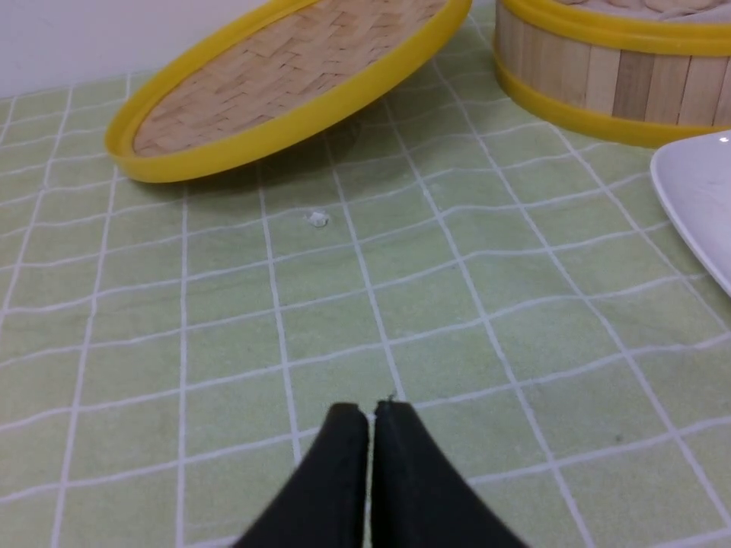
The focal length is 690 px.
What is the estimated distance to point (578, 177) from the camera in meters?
0.398

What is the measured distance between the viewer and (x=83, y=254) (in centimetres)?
40.0

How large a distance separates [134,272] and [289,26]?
27.1 cm

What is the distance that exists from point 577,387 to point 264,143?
0.647 feet

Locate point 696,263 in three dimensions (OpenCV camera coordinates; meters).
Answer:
(0.158, -0.005, 0.333)

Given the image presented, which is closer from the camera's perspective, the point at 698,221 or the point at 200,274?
the point at 698,221

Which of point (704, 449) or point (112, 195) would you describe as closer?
point (704, 449)

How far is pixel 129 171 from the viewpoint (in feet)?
1.369

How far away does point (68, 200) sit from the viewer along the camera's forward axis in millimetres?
447

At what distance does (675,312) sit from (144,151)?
338 millimetres

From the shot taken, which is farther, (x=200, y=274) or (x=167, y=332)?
(x=200, y=274)

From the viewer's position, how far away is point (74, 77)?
23.08 inches

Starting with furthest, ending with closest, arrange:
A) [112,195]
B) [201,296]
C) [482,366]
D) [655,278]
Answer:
1. [112,195]
2. [201,296]
3. [655,278]
4. [482,366]

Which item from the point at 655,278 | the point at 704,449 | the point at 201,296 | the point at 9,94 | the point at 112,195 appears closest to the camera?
the point at 704,449

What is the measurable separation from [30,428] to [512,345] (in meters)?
0.220

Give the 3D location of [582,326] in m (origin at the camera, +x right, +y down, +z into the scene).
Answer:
(0.098, 0.024, 0.312)

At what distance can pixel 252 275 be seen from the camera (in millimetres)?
368

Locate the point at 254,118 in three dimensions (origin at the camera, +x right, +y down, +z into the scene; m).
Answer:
(-0.076, -0.106, 0.470)

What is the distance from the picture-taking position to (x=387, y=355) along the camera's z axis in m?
0.314

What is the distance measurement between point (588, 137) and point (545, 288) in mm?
141

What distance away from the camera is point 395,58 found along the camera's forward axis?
1.188ft

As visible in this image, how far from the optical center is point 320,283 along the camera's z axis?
14.04 inches

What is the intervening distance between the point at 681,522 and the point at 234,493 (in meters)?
0.164
